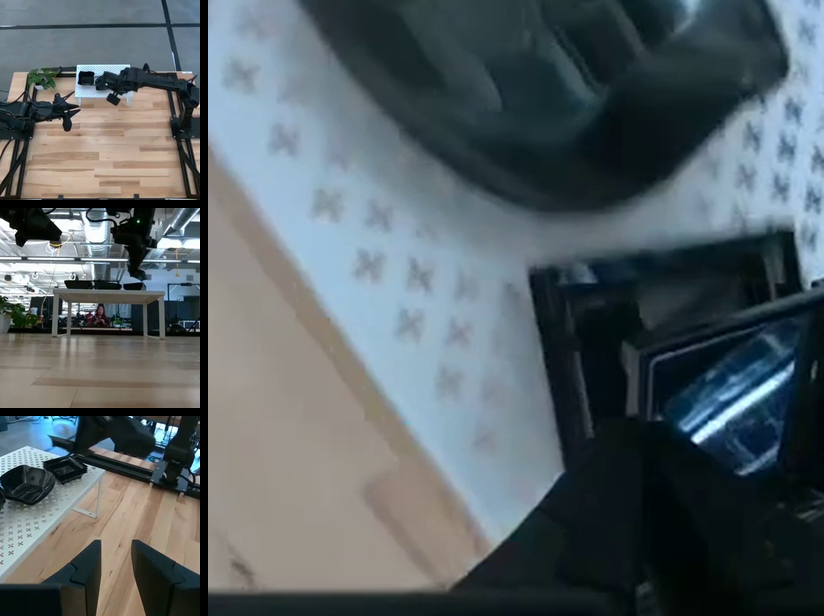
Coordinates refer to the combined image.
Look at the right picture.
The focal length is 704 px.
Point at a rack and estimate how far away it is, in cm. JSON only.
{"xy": [575, 327], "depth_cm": 15.3}
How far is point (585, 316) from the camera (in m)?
0.153
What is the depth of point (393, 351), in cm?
16.0
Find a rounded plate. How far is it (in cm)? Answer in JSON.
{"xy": [530, 47], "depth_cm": 16.0}
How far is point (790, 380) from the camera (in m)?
0.148
